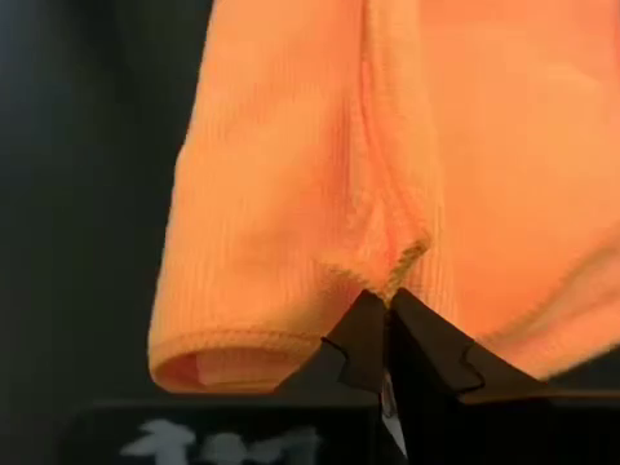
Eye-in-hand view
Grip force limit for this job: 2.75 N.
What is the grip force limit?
The grip force limit is 2.75 N.

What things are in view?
Orange cloth, black gripper, dark surface

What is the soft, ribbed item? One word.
Cloth

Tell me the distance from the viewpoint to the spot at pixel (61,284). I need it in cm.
Roughly 14.0 cm.

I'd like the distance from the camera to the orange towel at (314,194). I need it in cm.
Roughly 13.6 cm.

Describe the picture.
A black gripper is at the edge of a bright orange cloth against a dark background, with blurry pale markings at the bottom.

